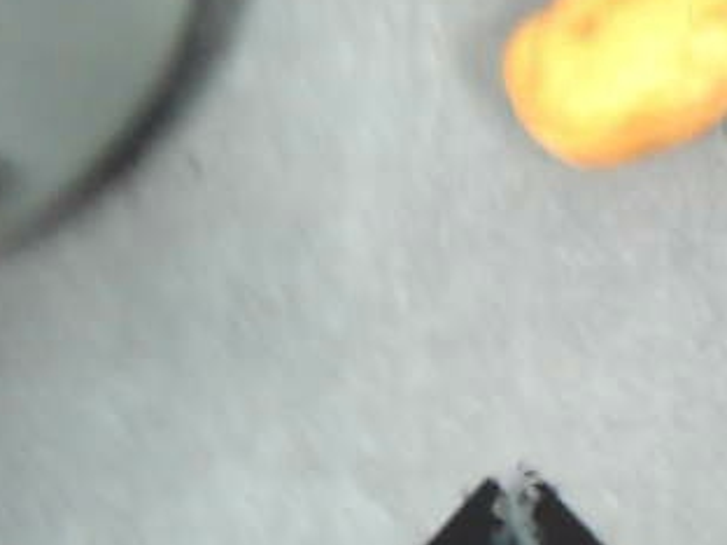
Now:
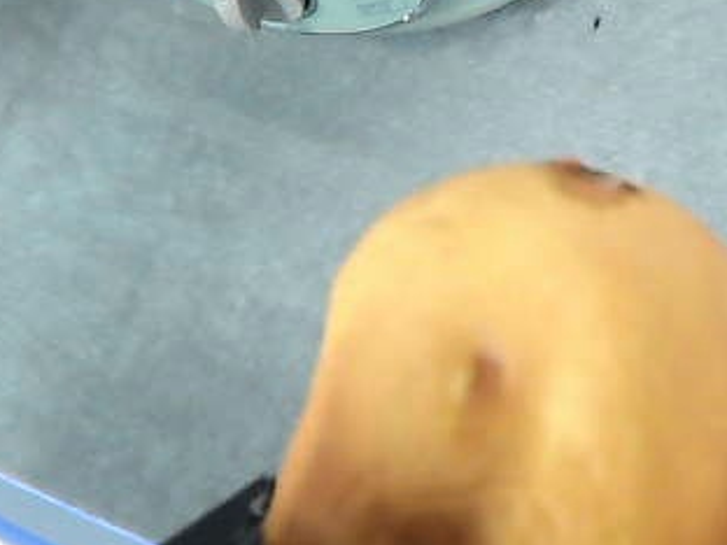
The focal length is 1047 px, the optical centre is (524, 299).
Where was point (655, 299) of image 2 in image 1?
out of view
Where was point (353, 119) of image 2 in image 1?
out of view
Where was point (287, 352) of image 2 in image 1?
out of view
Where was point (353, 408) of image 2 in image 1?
moved
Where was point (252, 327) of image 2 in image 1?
out of view
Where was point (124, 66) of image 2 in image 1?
out of view
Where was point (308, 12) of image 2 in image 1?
out of view
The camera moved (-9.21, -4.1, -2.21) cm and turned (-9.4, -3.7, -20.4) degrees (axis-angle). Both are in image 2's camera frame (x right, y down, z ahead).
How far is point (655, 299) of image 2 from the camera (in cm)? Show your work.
In image 1: out of view, so can't triangulate
Estimated depth ≈ 9.3 cm
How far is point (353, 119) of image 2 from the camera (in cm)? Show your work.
In image 1: out of view, so can't triangulate
Estimated depth ≈ 43.3 cm
